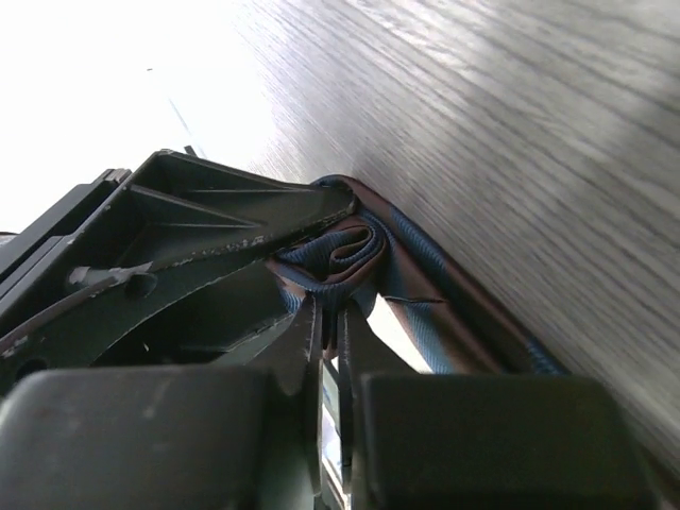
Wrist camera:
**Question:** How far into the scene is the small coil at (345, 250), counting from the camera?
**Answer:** 14.2 cm

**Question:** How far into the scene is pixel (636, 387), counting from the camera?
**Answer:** 8.3 cm

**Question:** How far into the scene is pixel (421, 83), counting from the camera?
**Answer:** 10.3 cm

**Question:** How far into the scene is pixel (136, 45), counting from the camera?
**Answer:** 66.8 cm

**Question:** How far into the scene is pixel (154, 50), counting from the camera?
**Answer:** 51.0 cm

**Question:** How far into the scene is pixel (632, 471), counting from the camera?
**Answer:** 3.0 cm

